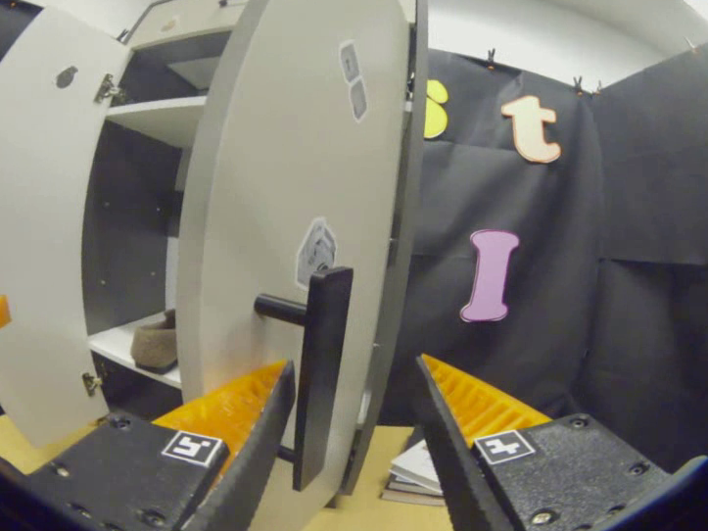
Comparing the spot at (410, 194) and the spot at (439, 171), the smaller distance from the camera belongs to the spot at (410, 194).
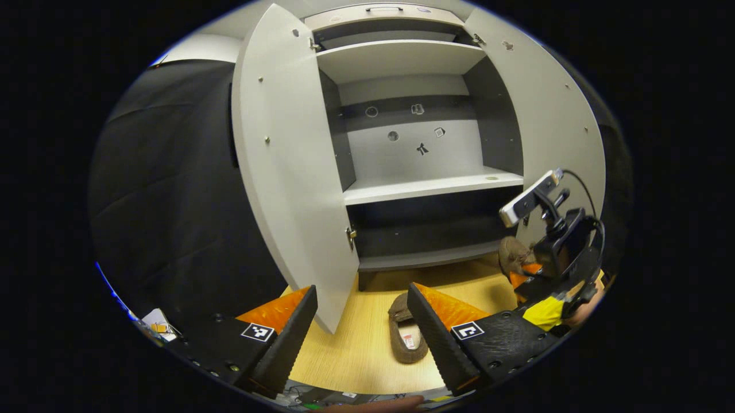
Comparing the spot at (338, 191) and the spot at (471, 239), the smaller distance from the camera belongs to the spot at (338, 191).
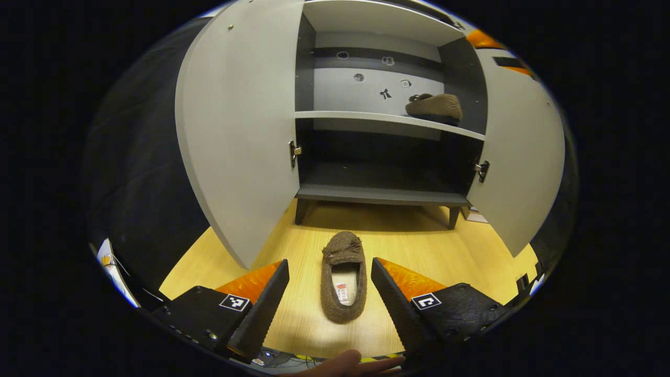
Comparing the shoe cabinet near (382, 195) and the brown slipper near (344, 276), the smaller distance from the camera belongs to the brown slipper.
